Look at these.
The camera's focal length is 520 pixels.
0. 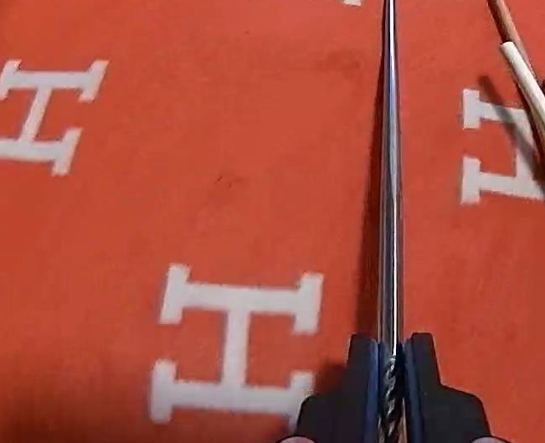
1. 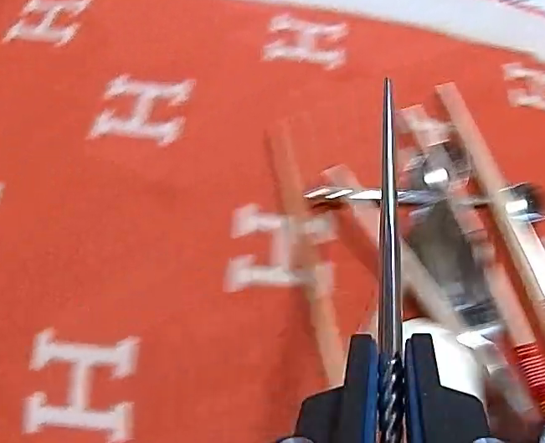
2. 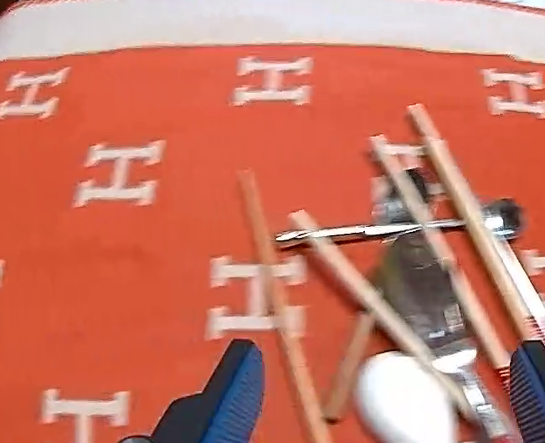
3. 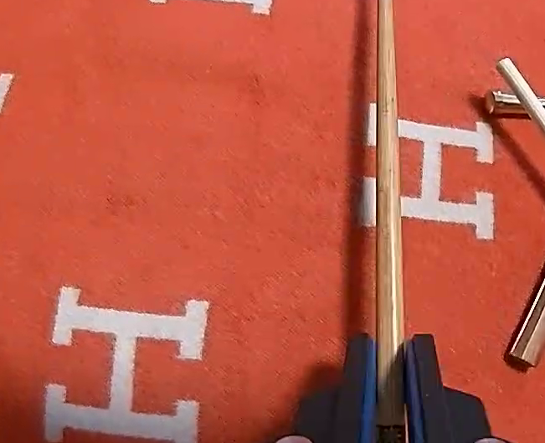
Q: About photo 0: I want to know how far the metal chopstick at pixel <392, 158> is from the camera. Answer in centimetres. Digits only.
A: 15.7
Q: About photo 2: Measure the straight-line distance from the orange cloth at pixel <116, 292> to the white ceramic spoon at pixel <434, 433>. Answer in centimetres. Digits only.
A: 17.5
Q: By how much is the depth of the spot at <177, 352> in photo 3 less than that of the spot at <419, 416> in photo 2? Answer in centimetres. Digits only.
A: 7.5
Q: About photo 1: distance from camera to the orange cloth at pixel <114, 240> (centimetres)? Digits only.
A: 24.0
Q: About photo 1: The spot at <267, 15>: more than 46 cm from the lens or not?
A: nope
